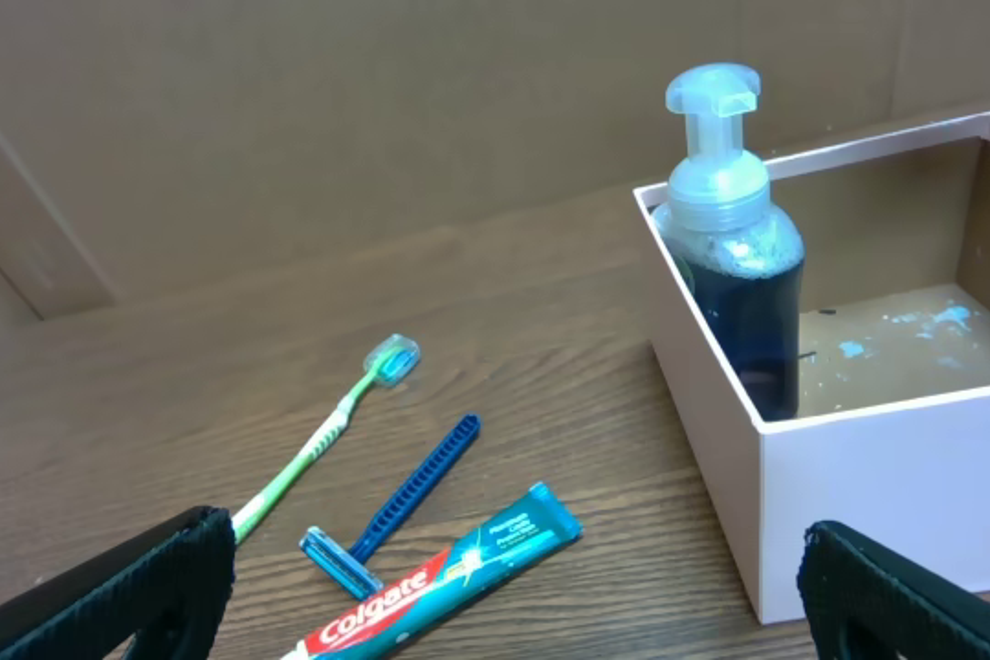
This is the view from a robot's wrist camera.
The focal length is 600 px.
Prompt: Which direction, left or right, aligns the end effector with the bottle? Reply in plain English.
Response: In this image, the bottle sits on the gripper's right.

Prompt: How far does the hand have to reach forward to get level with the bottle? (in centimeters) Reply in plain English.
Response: Along the tool axis, the bottle sits beyond the tool tip by 16.8 cm.

